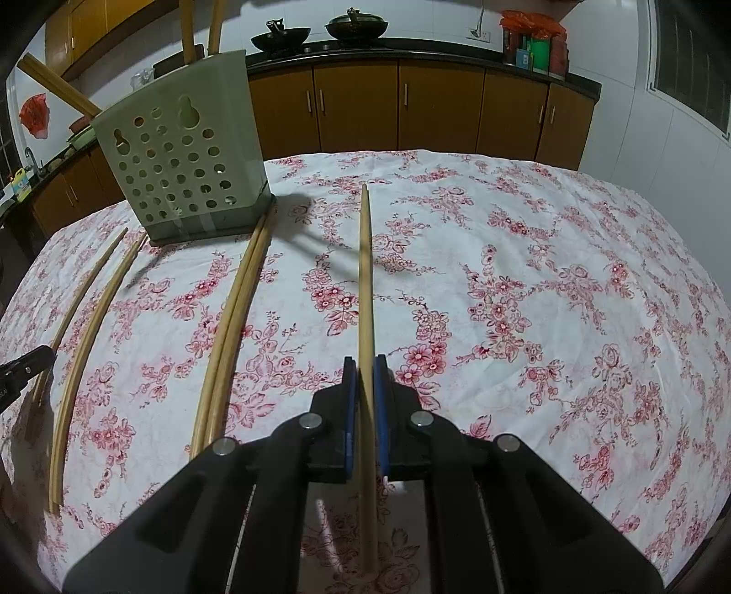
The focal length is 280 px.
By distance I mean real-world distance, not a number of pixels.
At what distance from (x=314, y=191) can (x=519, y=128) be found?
1.458 meters

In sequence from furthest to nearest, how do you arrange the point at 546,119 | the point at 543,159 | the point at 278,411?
the point at 543,159 > the point at 546,119 > the point at 278,411

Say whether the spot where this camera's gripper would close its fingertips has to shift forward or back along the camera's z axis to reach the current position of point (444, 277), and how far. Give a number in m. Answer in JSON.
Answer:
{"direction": "forward", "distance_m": 0.044}

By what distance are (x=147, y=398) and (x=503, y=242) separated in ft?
0.876

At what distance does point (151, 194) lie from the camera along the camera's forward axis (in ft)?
0.570

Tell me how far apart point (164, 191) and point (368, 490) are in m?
0.245

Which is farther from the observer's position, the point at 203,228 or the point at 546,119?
the point at 546,119

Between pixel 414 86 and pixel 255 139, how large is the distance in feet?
3.978

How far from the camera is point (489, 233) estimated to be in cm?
20.4

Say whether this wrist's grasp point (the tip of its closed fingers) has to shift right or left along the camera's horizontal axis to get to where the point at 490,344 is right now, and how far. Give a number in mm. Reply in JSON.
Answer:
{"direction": "right", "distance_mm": 67}

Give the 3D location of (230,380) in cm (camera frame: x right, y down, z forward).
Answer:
(-7.0, 4.3, 13.0)

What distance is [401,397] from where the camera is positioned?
3.48 inches

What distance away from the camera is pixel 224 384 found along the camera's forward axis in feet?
0.411

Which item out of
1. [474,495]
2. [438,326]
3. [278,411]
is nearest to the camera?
[474,495]

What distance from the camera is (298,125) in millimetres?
1133

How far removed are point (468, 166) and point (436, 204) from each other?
112mm

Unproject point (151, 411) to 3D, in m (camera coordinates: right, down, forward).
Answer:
(-0.120, 0.064, 0.115)

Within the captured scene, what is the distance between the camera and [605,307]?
5.81 inches

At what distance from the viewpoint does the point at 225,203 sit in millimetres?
192

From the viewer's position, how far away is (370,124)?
1156mm

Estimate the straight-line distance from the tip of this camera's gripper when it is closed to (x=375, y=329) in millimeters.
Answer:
28

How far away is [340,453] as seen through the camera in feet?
0.213

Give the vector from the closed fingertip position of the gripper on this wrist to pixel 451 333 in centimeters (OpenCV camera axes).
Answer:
(4.6, -1.7, 1.5)

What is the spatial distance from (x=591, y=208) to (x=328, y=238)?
31.7 centimetres

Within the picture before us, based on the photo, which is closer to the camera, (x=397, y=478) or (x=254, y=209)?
(x=397, y=478)

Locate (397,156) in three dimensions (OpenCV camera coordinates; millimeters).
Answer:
(40, -169, 303)

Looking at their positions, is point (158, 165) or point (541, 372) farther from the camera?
point (158, 165)
